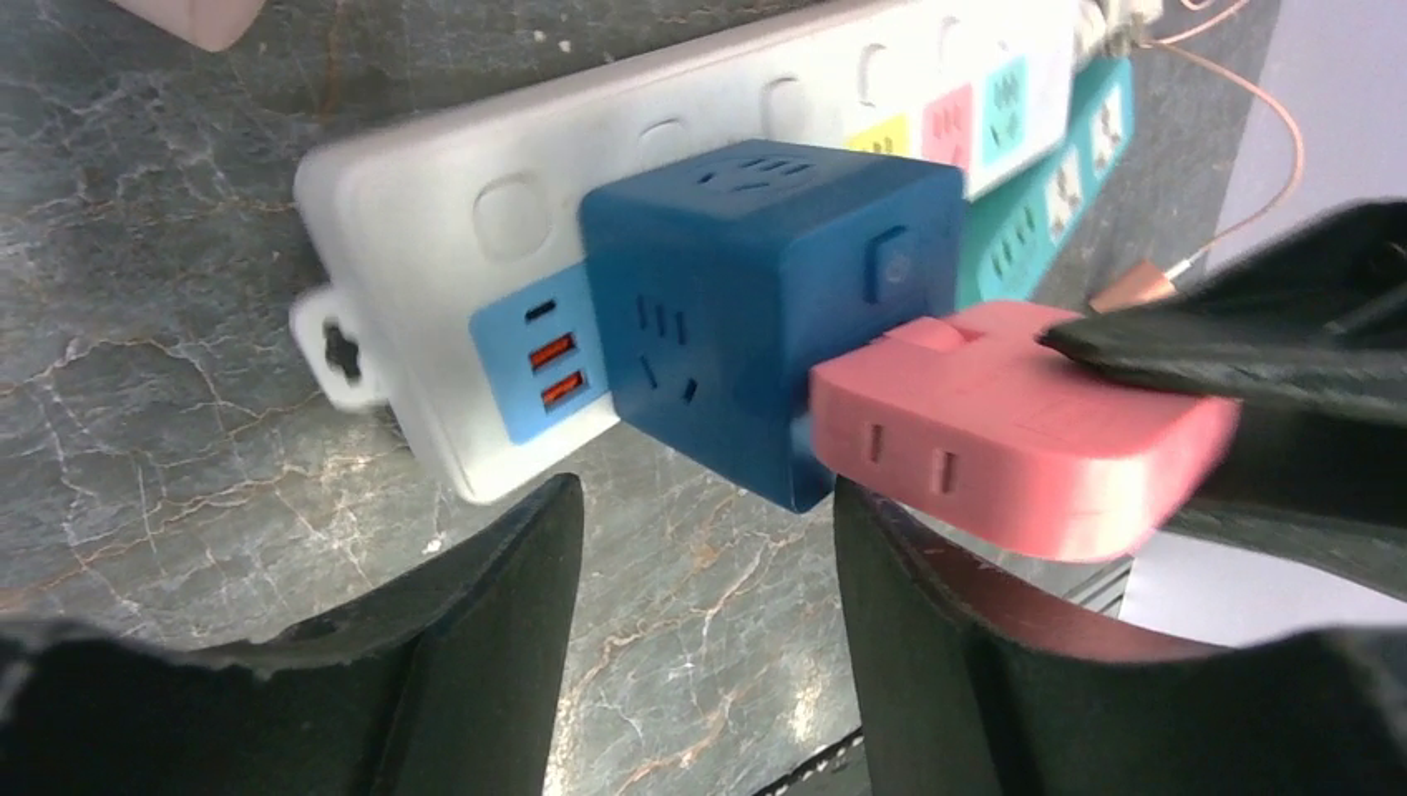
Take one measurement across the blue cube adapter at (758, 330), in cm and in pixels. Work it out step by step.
True size ≈ 7.9 cm
Endpoints: (741, 487), (780, 142)
Size in the image = √((780 − 741)² + (487 − 142)²) = 347 px
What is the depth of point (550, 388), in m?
0.160
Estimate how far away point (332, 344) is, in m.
0.148
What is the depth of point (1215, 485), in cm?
11.2
